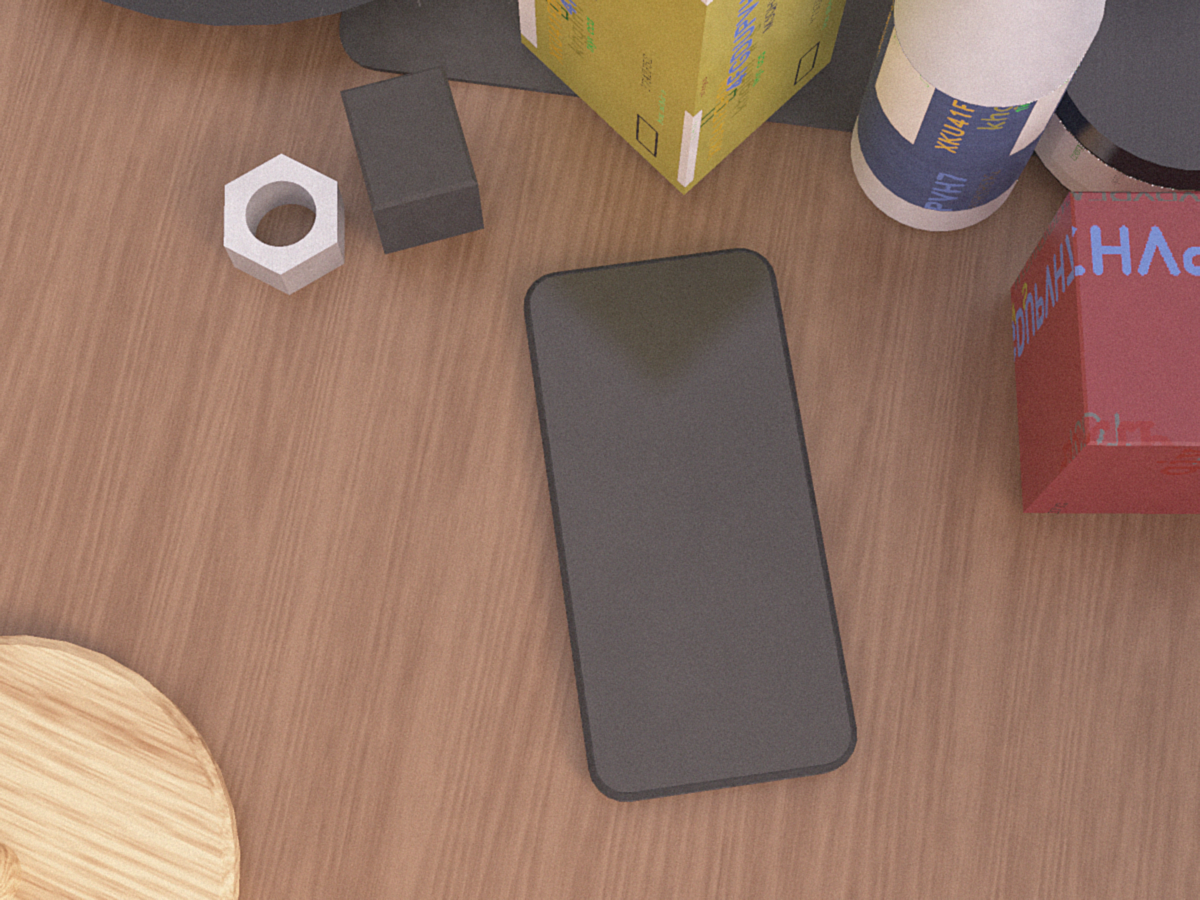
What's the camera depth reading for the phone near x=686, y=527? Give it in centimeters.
about 53.0 cm
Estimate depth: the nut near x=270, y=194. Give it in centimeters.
about 55.4 cm
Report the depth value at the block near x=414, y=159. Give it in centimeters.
about 53.0 cm
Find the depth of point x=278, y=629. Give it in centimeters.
about 53.0 cm
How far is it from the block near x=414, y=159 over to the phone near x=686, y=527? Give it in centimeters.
about 12.7 cm
